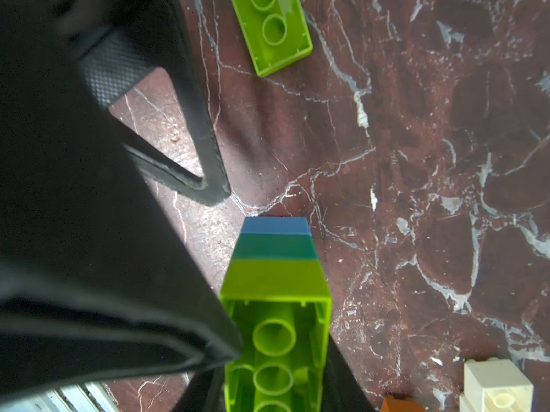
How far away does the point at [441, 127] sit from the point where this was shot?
It's roughly 140 mm from the lens.
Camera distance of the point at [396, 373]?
Its depth is about 200 mm.
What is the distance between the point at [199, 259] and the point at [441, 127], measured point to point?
Around 183 mm.
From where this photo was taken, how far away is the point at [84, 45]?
The camera is 75 mm from the point at [84, 45].
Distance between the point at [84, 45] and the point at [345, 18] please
My estimate is 124 mm.
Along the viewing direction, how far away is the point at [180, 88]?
Looks like 87 mm.
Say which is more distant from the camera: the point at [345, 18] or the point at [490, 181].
My answer is the point at [490, 181].
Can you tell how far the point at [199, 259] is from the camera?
The camera is 180 mm from the point at [199, 259].
